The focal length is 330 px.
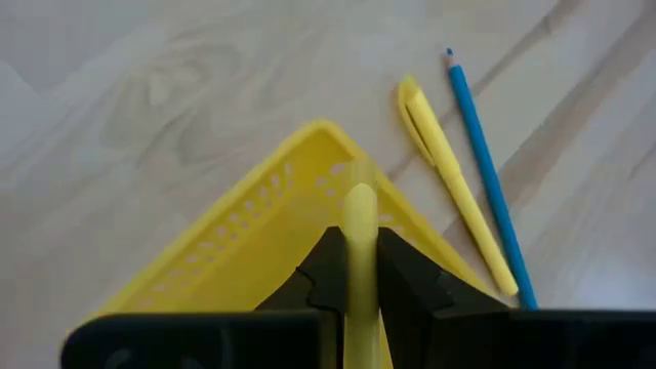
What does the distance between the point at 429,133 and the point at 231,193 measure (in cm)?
11.1

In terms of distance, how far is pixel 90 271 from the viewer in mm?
148

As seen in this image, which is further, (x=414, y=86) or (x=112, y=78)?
(x=414, y=86)

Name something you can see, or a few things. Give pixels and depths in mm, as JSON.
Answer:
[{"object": "yellow pencil", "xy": [359, 257], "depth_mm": 96}]

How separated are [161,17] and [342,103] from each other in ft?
0.329

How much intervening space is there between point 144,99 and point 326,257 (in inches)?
5.18

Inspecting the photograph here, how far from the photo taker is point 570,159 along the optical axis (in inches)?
8.50

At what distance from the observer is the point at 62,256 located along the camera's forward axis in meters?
0.146

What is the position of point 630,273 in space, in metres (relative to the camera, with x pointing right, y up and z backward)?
(0.202, -0.057, -0.220)

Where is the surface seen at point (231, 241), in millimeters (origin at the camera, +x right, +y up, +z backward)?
(-49, -26, -163)

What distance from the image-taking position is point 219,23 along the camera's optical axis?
6.69 inches

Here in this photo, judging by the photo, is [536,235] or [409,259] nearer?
[409,259]

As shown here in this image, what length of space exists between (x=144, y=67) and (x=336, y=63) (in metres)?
0.097

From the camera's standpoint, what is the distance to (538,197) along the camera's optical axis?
0.208 meters

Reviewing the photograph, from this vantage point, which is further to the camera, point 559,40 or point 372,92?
point 559,40

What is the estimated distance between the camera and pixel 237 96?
16.9cm

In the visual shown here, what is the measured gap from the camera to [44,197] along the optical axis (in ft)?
0.478

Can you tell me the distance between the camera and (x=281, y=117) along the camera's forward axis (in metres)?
0.174
